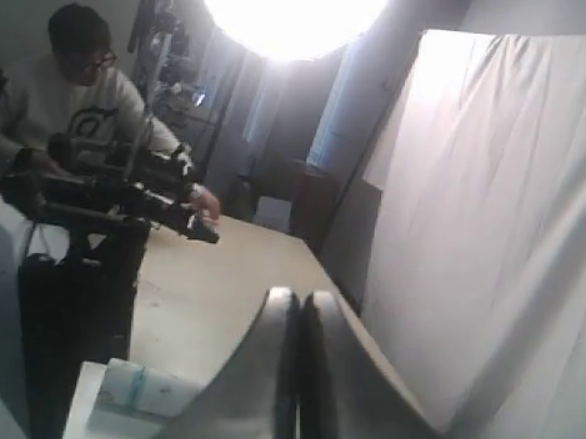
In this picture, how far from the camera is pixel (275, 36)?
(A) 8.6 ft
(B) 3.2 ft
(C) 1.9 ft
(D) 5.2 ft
(A)

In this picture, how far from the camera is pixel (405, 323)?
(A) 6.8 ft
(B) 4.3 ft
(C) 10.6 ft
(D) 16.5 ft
(A)

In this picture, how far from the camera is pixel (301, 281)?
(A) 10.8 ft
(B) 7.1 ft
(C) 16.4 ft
(B)

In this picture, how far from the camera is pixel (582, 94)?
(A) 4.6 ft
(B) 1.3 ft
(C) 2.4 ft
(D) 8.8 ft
(A)

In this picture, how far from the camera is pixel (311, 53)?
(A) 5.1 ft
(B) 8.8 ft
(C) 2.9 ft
(B)

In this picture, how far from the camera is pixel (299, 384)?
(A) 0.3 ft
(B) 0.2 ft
(A)

